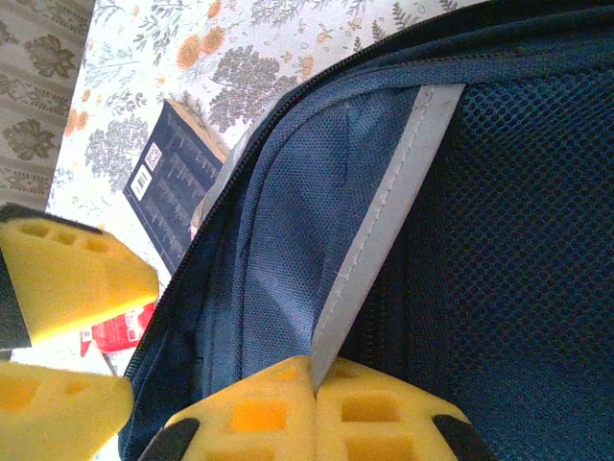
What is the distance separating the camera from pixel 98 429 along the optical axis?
105 mm

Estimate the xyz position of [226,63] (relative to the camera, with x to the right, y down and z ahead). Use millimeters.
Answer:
(-87, -174, 390)

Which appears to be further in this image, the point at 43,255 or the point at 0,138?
the point at 0,138

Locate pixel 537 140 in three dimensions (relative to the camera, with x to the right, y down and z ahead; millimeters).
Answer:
(50, -20, 81)

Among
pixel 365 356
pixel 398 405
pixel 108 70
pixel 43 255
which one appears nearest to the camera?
pixel 398 405

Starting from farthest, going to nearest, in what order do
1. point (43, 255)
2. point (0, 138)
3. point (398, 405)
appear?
1. point (0, 138)
2. point (43, 255)
3. point (398, 405)

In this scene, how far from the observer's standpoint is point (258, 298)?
4.43 inches

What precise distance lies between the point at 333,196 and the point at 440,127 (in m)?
0.03

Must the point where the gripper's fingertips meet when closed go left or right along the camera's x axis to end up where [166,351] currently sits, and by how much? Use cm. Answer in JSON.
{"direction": "left", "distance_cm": 5.5}

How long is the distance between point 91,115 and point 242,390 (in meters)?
0.60

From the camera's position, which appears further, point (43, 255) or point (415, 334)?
point (43, 255)

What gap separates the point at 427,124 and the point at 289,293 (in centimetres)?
5.7

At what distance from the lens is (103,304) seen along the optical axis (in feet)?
0.53

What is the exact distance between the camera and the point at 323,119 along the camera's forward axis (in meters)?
0.10

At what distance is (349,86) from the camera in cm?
9.5

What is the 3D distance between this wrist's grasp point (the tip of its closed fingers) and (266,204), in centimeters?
4.9

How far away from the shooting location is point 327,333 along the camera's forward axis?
77 millimetres

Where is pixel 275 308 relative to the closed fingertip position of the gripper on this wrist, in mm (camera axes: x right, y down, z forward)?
(-11, -13, 15)

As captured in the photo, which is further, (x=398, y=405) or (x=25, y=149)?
(x=25, y=149)

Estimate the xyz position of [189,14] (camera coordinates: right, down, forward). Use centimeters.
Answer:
(-14.2, -25.4, 43.9)

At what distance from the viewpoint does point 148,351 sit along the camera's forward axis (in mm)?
136

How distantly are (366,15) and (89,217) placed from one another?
1.428 ft

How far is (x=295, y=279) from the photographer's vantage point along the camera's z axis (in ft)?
0.34

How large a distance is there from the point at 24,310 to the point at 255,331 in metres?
0.11

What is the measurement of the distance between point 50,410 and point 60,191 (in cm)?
58.0

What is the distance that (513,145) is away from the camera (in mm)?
83

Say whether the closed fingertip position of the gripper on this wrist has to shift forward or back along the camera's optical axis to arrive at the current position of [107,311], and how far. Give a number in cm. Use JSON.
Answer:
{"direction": "forward", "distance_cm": 7.2}
